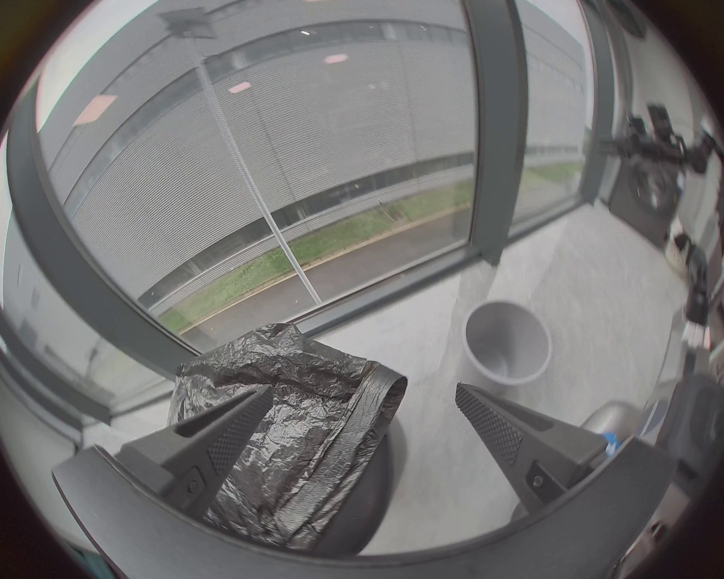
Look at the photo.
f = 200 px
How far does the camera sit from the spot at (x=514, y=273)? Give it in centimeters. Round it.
77 centimeters
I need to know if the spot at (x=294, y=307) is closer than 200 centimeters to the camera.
yes
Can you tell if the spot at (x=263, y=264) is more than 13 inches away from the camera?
yes
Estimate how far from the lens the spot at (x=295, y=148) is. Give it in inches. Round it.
17 inches
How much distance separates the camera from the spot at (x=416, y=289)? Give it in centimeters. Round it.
84 centimeters
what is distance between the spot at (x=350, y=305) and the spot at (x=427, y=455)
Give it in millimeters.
602 millimeters
